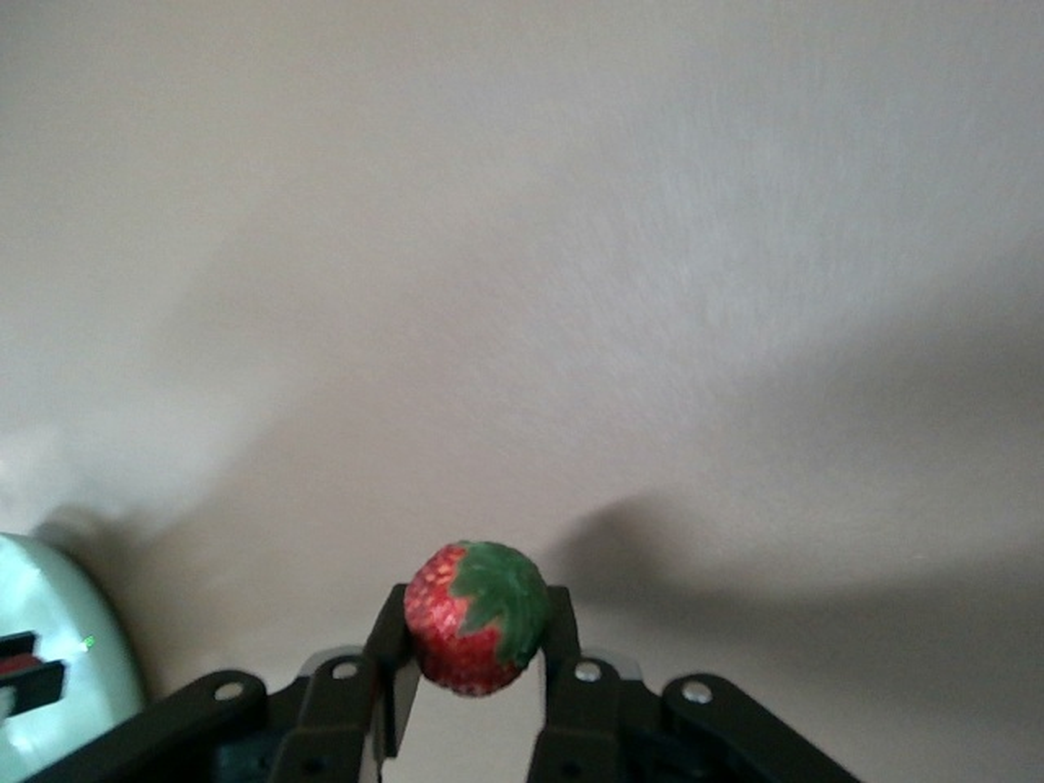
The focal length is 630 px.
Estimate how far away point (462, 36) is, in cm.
19.2
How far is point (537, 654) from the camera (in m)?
0.140
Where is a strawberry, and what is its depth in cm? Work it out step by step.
Pixel: (477, 599)
Edges: (477, 542), (477, 695)
Apparent size = 695 - 542 = 153 px
True size: about 3.1 cm
Distance = focal length * true size / apparent size = 630 * 3.1 / 153 = 12.8 cm
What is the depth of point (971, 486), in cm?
14.1
